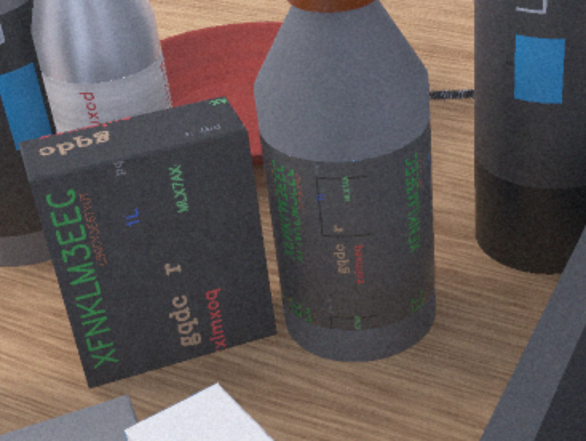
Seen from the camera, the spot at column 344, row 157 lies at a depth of 0.35 metres.
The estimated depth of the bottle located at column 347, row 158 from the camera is 0.35 metres.
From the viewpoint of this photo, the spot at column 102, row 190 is 0.36 metres away.
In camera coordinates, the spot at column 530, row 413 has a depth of 0.26 metres.
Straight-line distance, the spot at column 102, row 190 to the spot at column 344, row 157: 0.08 metres.
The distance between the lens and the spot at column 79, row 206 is 0.36 metres.
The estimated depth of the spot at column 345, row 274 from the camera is 0.37 metres.
